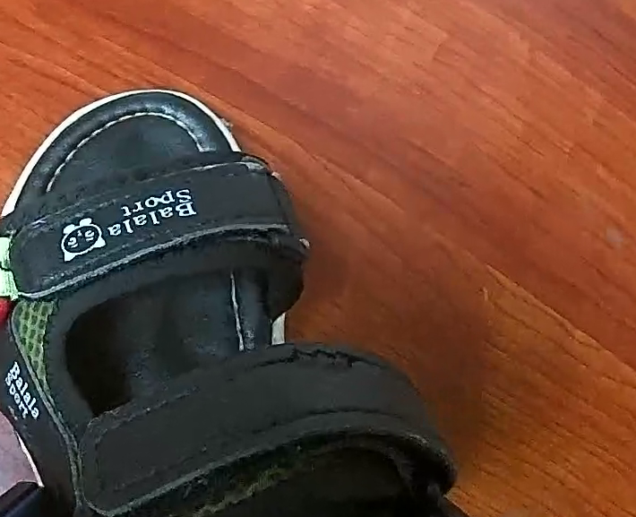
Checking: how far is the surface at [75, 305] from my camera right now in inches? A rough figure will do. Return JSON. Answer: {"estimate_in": 5}
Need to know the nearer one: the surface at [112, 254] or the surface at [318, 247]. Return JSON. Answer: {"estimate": "surface at [112, 254]"}
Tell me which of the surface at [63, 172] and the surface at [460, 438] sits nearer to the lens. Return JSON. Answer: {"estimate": "surface at [63, 172]"}
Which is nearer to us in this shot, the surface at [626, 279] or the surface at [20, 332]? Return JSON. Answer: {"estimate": "surface at [20, 332]"}
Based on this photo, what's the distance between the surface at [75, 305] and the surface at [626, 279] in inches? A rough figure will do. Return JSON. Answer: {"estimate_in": 8}
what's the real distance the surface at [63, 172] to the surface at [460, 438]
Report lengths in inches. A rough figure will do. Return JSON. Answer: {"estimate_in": 6}
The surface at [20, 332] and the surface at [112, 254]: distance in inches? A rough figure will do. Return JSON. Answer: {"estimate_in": 1}
